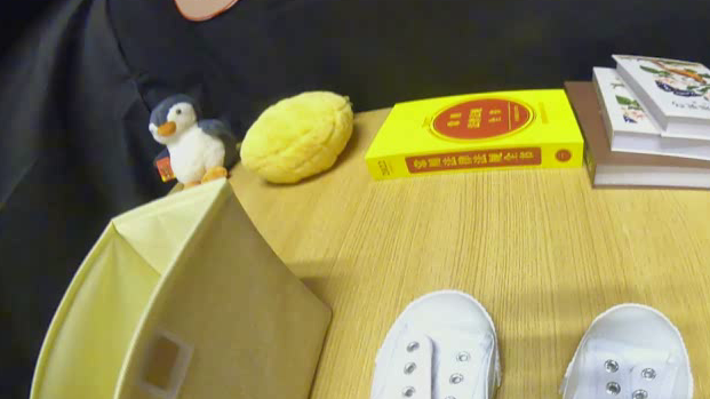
Query: Point to a wooden table.
Result: 537,232
Query: Is pixel 677,272 less than 100 millimetres out from the lens? Reply YES or NO.
Result: NO
Query: Tell which is farther away: pixel 318,245 or pixel 252,232. Use a full sentence.
Result: Out of pixel 318,245 and pixel 252,232, the one further from the camera is pixel 318,245.
Query: Checking: how far is the yellow book from my camera right now? Use a full sentence.
Result: In camera coordinates, the yellow book has a depth of 444 millimetres.
Query: is pixel 209,156 behind the cream fabric storage box at 194,369 depth-wise
Reply YES or NO.
Result: YES
Query: Locate a toy penguin with one point.
Result: 189,143
